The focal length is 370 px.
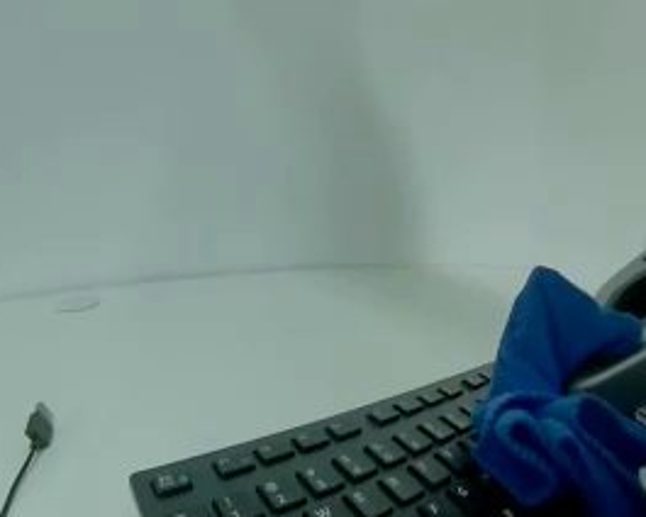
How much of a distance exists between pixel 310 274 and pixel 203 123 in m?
0.277

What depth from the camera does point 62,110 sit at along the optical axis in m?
0.428

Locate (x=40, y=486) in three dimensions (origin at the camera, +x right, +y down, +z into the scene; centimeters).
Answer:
(-13.1, 10.5, 11.6)

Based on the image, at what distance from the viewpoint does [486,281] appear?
2.288 feet

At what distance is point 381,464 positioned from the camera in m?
0.151

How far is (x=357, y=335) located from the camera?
0.364 metres

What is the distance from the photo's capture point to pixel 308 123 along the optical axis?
61.8cm

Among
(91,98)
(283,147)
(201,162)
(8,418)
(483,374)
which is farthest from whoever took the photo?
(283,147)

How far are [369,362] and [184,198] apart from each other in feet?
1.217

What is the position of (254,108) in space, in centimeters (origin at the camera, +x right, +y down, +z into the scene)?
(-9.0, -22.8, 57.0)

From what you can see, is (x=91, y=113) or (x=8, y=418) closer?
(x=8, y=418)

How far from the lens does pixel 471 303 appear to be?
1.753ft

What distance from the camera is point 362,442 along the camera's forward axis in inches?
6.50

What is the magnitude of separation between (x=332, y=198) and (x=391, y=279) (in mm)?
162

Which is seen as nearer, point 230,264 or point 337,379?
point 337,379

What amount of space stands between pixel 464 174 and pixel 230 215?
0.492 metres

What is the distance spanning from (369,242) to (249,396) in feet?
1.679

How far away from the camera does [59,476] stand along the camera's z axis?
0.126 meters

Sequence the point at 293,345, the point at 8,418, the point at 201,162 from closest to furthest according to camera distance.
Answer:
the point at 8,418 < the point at 293,345 < the point at 201,162

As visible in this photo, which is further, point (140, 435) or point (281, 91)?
point (281, 91)

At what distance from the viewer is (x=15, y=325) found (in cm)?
31.8

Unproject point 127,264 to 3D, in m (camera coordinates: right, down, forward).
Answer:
(-0.279, -0.004, 0.499)

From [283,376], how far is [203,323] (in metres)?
0.133
